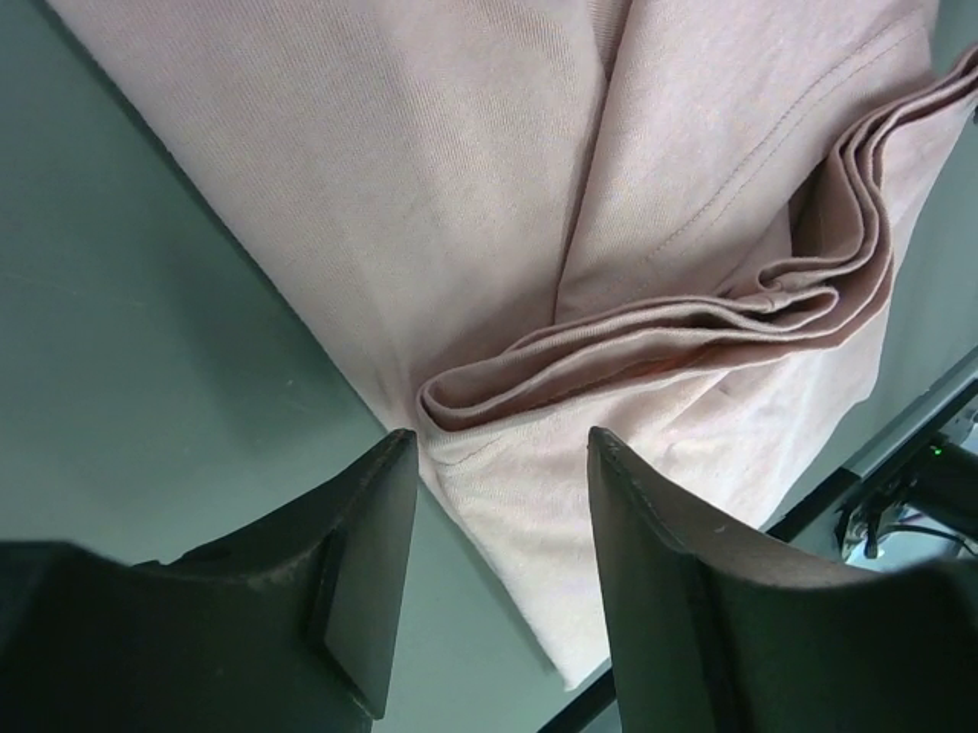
The axial distance from the jaws to the cloth @ (547, 220) is 0.048m.
I need to move sideways to line up with the cloth @ (547, 220), and the move is 0.012m to the right.
